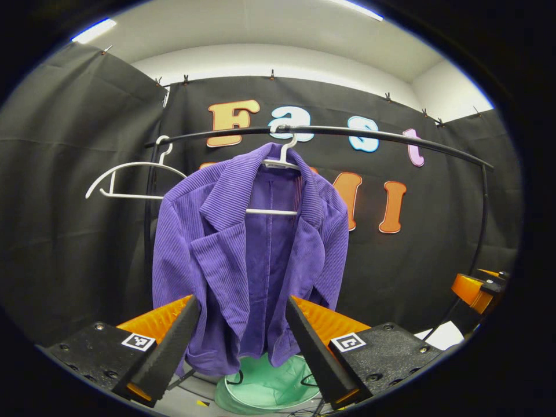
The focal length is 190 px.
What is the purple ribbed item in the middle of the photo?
A corduroy jacket

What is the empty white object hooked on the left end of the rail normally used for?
Hanging clothes

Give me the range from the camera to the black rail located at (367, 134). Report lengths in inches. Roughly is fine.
The black rail located at (367, 134) sits about 11 inches away.

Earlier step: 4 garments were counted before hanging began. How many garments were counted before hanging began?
4 garments

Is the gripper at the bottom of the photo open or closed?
The gripper is open.

